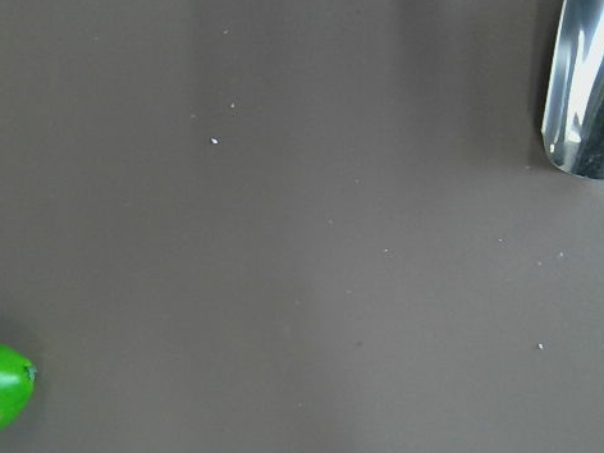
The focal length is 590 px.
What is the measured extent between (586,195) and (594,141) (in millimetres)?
35

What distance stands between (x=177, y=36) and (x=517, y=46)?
0.196 m

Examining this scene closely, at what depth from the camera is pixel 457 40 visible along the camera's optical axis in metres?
0.338

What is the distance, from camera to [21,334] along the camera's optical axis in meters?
0.367

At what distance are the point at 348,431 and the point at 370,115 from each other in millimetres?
188

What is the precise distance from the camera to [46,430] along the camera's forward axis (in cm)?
36.7

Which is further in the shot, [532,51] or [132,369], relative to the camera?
[132,369]

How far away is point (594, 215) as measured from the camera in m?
0.335

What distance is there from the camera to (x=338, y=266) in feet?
1.144

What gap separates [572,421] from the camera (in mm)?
340

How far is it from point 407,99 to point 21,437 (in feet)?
1.024

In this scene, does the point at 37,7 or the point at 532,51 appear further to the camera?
the point at 37,7

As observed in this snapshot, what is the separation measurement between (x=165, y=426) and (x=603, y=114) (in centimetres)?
30.8

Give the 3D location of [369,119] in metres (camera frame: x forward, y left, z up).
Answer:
(0.344, -0.039, 0.062)

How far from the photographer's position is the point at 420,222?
344mm

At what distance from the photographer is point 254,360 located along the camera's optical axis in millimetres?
355

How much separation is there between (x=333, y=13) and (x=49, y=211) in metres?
0.205

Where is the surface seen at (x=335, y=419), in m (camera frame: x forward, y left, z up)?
(0.352, -0.020, -0.116)

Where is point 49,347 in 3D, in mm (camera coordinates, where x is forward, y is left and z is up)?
(365, 154, -74)

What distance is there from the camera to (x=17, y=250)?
0.365m
